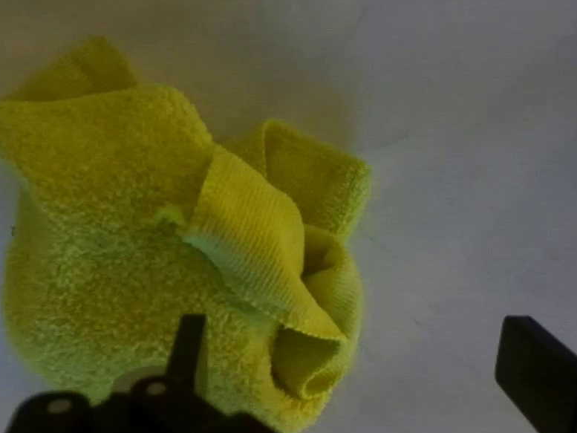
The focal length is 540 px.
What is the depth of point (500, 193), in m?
0.246
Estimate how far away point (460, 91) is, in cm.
23.6
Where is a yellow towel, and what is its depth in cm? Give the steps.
Pixel: (175, 225)
Edges: (22, 185), (355, 341)
Size in the image = sqrt((355 - 22)^2 + (341 - 185)^2) = 368 px
Actual size ≈ 13.4 cm
Distance = focal length * actual size / size in the image = 540 * 13.4 / 368 = 19.7 cm
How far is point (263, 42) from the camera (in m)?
0.233
